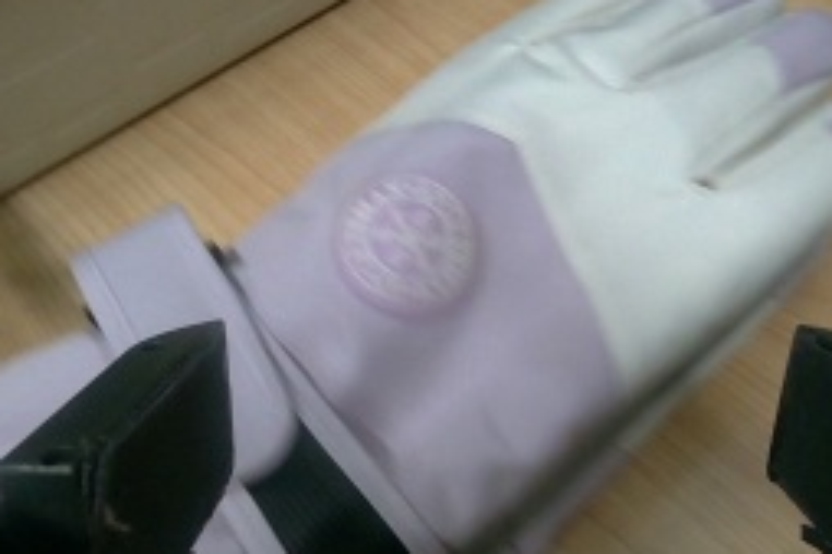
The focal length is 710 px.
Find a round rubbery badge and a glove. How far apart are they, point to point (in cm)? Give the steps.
Round rubbery badge: at (404, 231), depth ≈ 14.1 cm
Glove: at (496, 286), depth ≈ 14.0 cm
Gap across the image ≈ 2.1 cm
Depth gap = 14.1 − 14.0 = 0.1 cm
Total distance = √(gap across the image² + depth gap²) = √(2.1² + 0.1²) = 2.1 cm
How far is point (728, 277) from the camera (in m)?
0.139
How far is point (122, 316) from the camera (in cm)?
14.3
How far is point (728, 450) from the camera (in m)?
0.188
